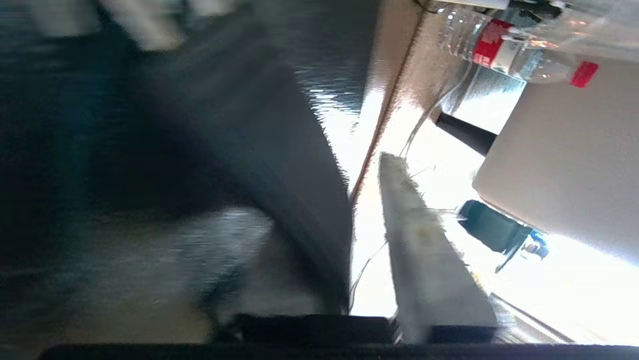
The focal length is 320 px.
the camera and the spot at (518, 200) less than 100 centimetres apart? Yes.
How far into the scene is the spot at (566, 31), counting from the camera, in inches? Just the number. 14.2
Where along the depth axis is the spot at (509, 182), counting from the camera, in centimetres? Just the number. 58.1
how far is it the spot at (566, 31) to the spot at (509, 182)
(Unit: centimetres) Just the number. 28.6
